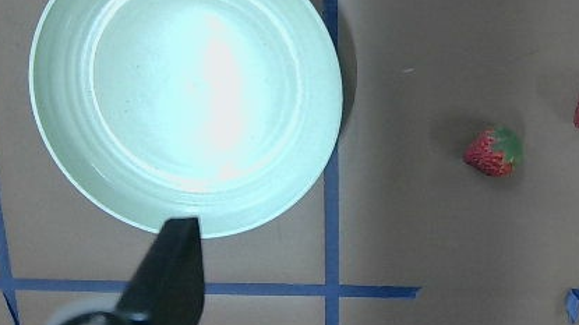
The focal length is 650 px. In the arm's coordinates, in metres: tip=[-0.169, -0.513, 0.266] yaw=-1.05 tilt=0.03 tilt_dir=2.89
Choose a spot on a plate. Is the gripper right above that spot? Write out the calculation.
Plate: at (186, 82)
Spot straight below the gripper: (385, 40)
Gap right in the picture ≈ -0.129 m
Gap up in the picture ≈ -0.025 m
Picture right, in the arm's axes = (cos(yaw), sin(yaw)) = (cos(-1.05), sin(-1.05)) = (0.498, -0.867)
Picture up, in the arm's axes = (-sin(yaw), cos(yaw)) = (0.867, 0.498)
Move = gap right × picture right + gap up × picture up = -0.129 × (0.498, -0.867) + (-0.025) × (0.867, 0.498) = (-0.086, 0.099) m
Target = tip + move = (-0.169, -0.513) + (-0.086, 0.099) = (-0.255, -0.414) m
Distance to move = √((-0.086)² + 0.099²) = 0.131 m
Lined up (within 0.02 m)? 0.131 ≥ 0.02, so no
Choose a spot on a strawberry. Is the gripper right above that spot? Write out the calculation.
Strawberry: at (494, 151)
Spot straight below the gripper: (385, 40)
Gap right in the picture ≈ 0.067 m
Gap up in the picture ≈ -0.067 m
Picture right, in the arm's axes = (cos(yaw), sin(yaw)) = (cos(-1.05), sin(-1.05)) = (0.498, -0.867)
Picture up, in the arm's axes = (-sin(yaw), cos(yaw)) = (0.867, 0.498)
Move = gap right × picture right + gap up × picture up = 0.067 × (0.498, -0.867) + (-0.067) × (0.867, 0.498) = (-0.025, -0.091) m
Target = tip + move = (-0.169, -0.513) + (-0.025, -0.091) = (-0.194, -0.604) m
Distance to move = √((-0.025)² + (-0.091)²) = 0.094 m
Lined up (within 0.02 m)? 0.094 ≥ 0.02, so no
